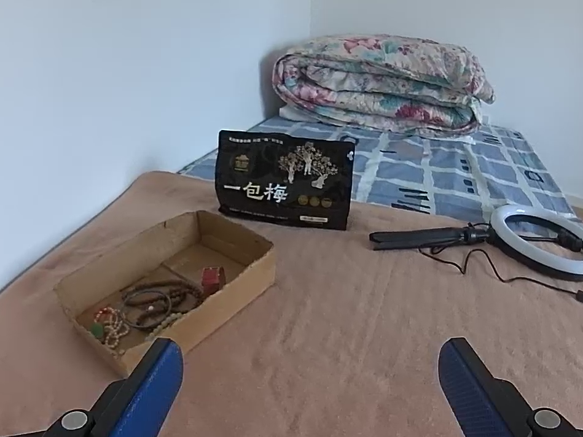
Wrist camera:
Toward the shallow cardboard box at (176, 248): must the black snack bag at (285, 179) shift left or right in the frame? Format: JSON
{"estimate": "left"}
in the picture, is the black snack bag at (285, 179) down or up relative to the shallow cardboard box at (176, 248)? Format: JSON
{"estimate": "up"}
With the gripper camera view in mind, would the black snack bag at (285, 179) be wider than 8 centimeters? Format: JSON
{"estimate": true}
